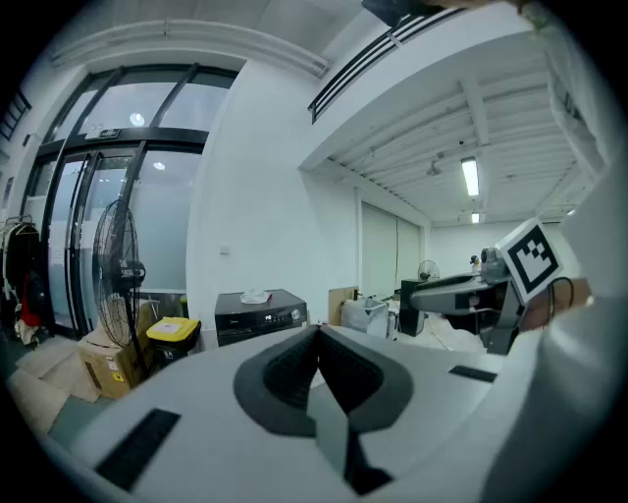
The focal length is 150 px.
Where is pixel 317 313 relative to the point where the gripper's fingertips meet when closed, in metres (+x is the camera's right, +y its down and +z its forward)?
(0.049, 0.809, 1.850)

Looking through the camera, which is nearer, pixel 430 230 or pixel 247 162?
pixel 247 162

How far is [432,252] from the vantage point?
14.342 feet

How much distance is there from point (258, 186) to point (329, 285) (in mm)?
1592

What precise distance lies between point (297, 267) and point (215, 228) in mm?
1031

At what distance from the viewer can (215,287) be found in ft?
4.280

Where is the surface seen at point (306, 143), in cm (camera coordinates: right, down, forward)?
(-8.6, -139.9, 166.0)

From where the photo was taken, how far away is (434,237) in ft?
14.433

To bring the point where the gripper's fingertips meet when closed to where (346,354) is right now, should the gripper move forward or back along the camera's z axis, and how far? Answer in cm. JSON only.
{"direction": "back", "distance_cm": 3.7}

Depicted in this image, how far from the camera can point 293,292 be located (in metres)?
1.779

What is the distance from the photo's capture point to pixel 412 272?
412.3cm

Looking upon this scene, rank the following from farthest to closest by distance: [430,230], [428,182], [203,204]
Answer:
[430,230] → [428,182] → [203,204]

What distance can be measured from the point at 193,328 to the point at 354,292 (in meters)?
2.126

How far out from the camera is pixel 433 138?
1.238 meters

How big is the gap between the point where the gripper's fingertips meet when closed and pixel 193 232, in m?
1.606

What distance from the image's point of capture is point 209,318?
1.220 metres

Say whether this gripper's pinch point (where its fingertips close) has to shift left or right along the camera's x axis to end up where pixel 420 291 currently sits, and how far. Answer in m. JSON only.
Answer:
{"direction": "right", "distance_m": 0.133}

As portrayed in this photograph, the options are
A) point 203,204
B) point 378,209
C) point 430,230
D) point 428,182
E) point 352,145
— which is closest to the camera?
point 203,204

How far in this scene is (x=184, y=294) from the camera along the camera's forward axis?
4.380 ft

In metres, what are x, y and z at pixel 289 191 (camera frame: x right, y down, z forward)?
(-0.293, -0.766, 1.764)

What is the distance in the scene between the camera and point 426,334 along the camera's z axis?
2.196m

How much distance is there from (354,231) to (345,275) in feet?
2.464

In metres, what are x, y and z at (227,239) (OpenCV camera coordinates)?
(-0.882, -0.131, 1.385)

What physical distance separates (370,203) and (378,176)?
0.649m

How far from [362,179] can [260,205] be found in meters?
1.875

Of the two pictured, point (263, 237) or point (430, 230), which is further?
point (430, 230)
